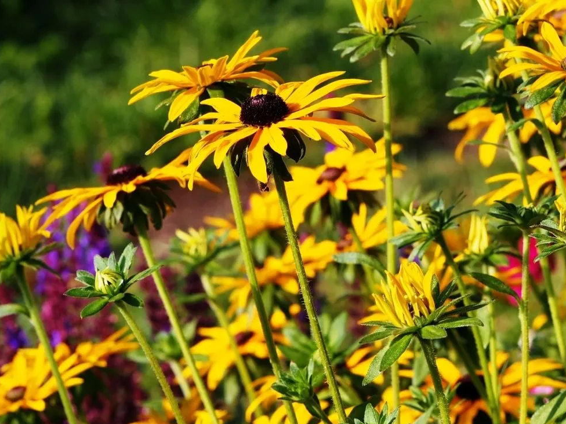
Compute the norm of the vector from the tall stem @ 309,298 to the yellow daisy-like bloom @ 274,123. I need it in centimeters. Round it. Number only.
Answer: 7
I wonder which is bigger, the yellow daisy-like bloom @ 274,123 or the flower center disc florets @ 263,110.
Answer: yellow daisy-like bloom
What is the distance between the camera and the green leaf @ 550,415? I need it in centimeters. Round it. Number only.
Answer: 58
